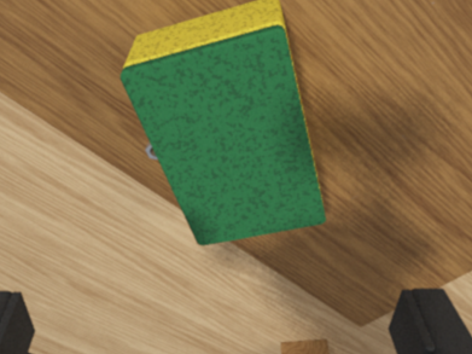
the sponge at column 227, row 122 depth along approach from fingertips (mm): 104
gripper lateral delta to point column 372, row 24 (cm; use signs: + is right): 7.0
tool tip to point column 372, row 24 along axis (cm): 13.8
